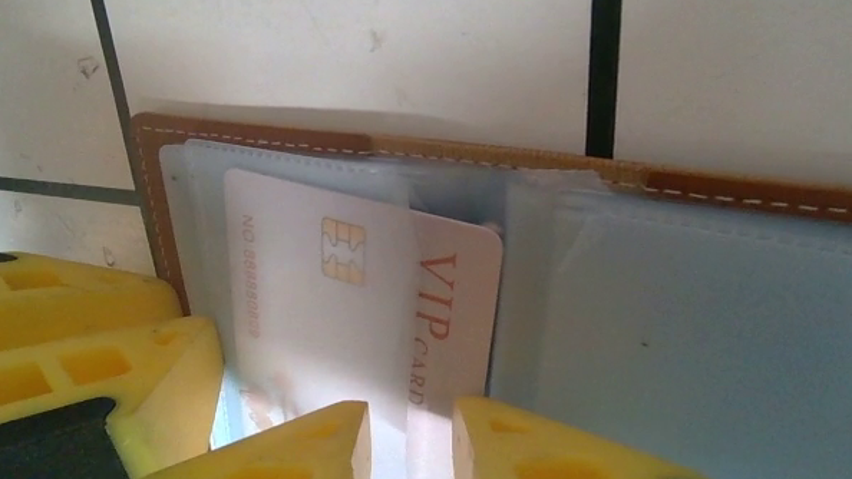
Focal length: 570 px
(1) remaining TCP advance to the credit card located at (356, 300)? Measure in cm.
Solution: 1.3 cm
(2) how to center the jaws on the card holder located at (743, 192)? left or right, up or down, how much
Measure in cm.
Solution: 4.4 cm to the right and 4.2 cm up
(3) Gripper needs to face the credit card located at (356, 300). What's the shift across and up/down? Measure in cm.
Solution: 0.9 cm to the left and 1.7 cm up
